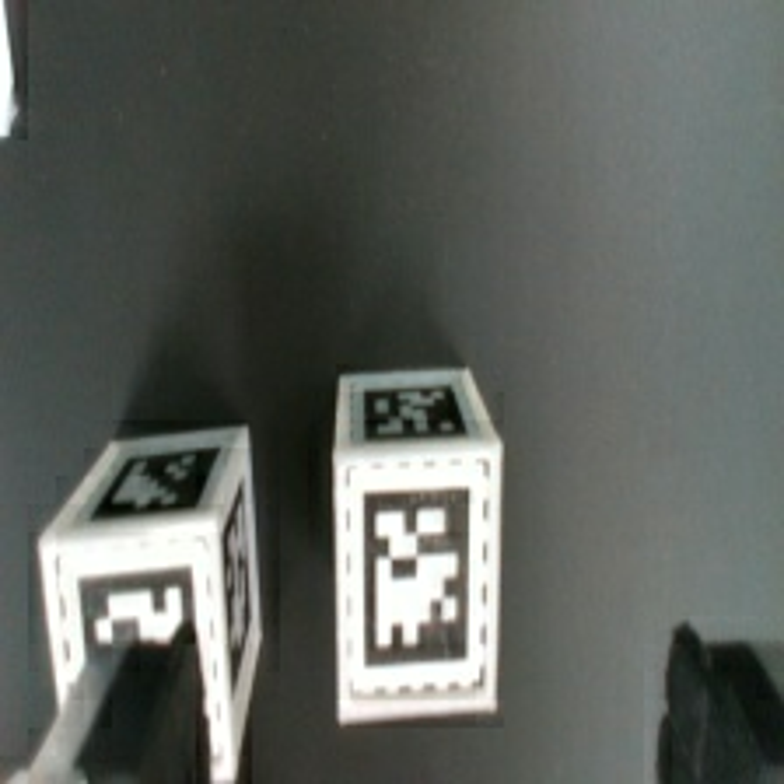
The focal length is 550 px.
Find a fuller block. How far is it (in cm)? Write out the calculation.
Pixel: (418, 456)
Endpoints: (337, 547), (498, 547)
Size in the image = 498 - 337 = 161 px
True size ≈ 2.9 cm
Distance from the camera = focal length × true size / size in the image = 550 × 2.9 / 161 = 9.9 cm
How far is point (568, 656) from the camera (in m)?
0.141
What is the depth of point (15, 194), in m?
0.115
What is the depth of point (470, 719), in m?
0.142
